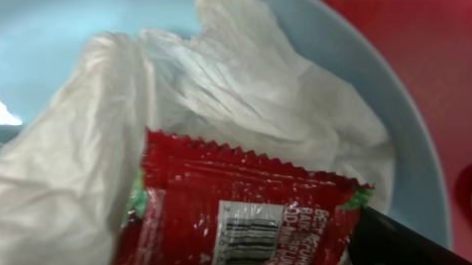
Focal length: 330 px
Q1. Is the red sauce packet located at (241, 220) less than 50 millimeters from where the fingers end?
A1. yes

